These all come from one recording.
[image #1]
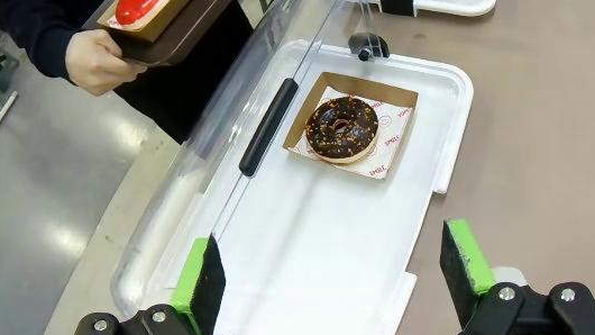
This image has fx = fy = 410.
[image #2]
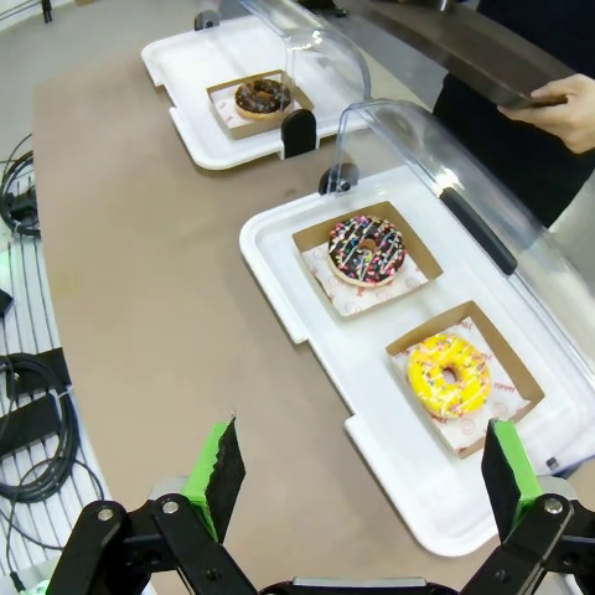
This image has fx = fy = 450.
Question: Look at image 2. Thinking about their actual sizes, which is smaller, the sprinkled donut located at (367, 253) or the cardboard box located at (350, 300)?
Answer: the sprinkled donut

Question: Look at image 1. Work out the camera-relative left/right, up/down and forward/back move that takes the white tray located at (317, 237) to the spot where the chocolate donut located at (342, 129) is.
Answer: right 1.2 inches / up 5.0 inches / forward 1.7 inches

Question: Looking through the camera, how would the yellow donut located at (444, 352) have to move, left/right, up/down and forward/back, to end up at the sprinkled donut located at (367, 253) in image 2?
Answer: left 3.1 inches / up 4.4 inches / forward 2.3 inches

